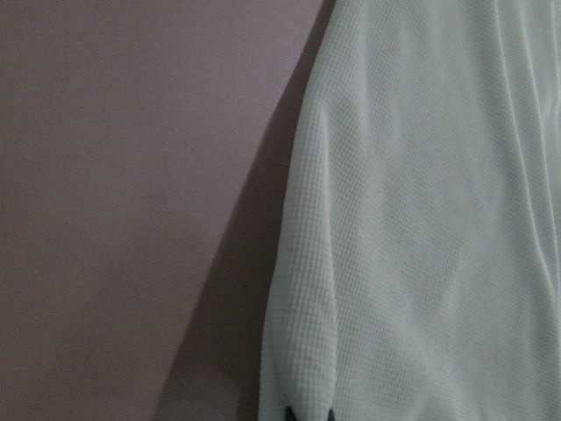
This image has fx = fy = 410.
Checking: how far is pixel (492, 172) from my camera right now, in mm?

Around 253 mm

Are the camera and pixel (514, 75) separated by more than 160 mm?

Yes

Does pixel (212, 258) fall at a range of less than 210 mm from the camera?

Yes

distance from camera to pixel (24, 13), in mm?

Around 128 mm

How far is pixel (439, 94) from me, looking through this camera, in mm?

Around 230 mm

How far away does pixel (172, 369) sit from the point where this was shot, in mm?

Around 148 mm

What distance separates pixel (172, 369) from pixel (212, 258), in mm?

Around 42 mm

